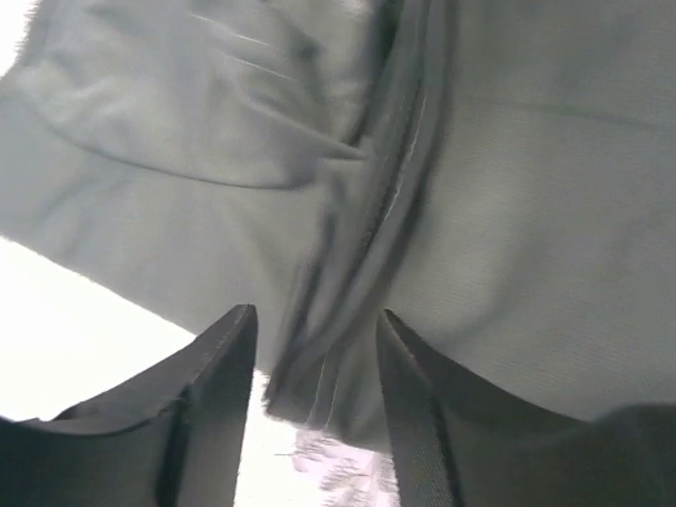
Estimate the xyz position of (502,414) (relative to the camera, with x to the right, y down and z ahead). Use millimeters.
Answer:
(23, 23, 72)

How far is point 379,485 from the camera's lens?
0.177m

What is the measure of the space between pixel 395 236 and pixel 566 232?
5.3 centimetres

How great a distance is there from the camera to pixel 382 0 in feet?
0.599

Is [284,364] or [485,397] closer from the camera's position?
[485,397]

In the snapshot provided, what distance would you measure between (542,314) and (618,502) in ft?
0.424

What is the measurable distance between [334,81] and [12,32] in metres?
0.192

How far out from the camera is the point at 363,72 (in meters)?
0.184

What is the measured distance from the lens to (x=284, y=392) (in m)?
0.176

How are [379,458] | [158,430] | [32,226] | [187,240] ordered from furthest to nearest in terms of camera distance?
[32,226]
[187,240]
[379,458]
[158,430]

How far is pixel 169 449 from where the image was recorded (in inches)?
2.62

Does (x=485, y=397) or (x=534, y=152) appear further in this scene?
(x=534, y=152)

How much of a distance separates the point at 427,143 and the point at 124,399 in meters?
0.127

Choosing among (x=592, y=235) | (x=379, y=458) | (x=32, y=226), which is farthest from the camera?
(x=32, y=226)

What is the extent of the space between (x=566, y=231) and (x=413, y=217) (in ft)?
0.157

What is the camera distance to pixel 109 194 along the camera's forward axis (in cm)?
22.6

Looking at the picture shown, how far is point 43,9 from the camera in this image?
0.247m

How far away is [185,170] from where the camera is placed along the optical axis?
8.31 inches

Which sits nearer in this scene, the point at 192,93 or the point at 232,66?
the point at 232,66

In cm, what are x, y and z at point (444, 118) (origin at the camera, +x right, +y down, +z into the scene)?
(3.6, -4.6, 17.3)

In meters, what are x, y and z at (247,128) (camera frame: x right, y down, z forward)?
(-0.036, -0.050, 0.200)

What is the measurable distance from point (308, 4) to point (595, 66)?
0.105 meters

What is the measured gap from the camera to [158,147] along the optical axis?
0.709ft
